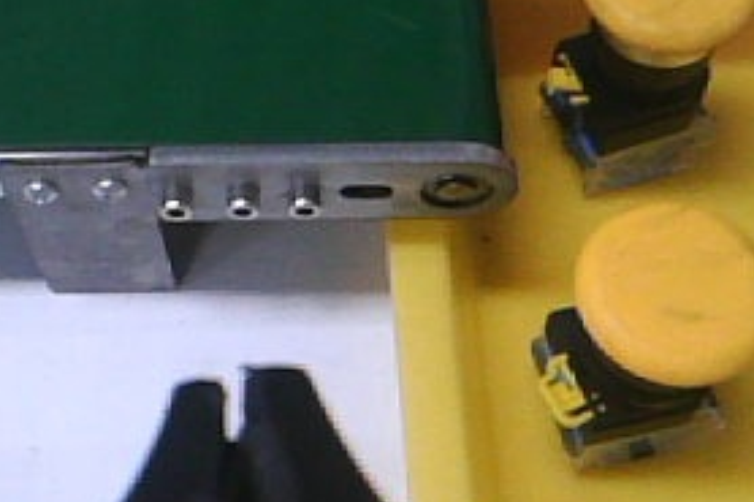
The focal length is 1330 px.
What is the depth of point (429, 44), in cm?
30.2
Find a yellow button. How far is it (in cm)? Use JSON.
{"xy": [676, 288], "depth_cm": 26.2}
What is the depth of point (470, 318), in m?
0.33
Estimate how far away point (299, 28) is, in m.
0.31
